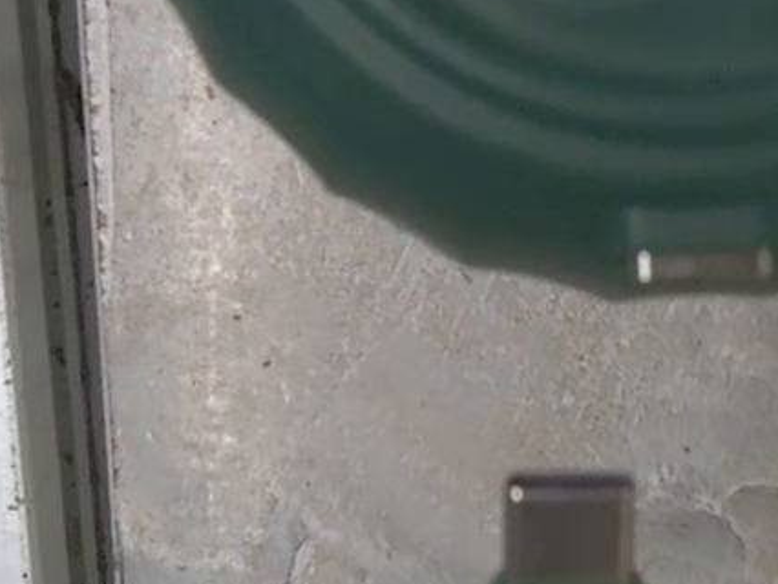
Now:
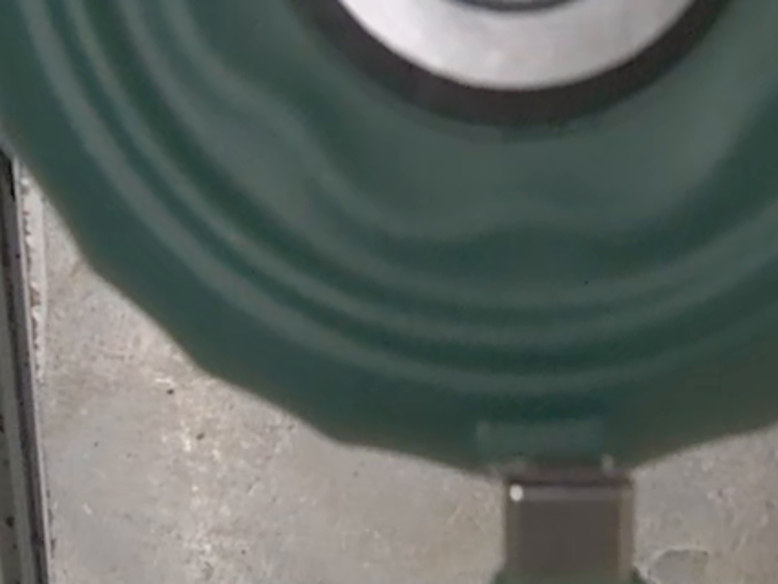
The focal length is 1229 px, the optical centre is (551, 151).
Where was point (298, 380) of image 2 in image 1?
[442, 169]
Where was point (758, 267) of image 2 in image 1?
out of view
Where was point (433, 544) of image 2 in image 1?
[502, 476]
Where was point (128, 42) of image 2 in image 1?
out of view
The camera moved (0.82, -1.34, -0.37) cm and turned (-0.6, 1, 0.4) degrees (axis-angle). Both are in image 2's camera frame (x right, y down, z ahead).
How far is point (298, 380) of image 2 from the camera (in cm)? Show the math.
Same point in image 1: (442, 169)
Lens distortion: small, but non-square pixels can throw off triangulation
Estimated depth ≈ 7.9 cm
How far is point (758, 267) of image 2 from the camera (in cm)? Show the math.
Same point in image 1: out of view, so can't triangulate
Estimated depth ≈ 7.6 cm
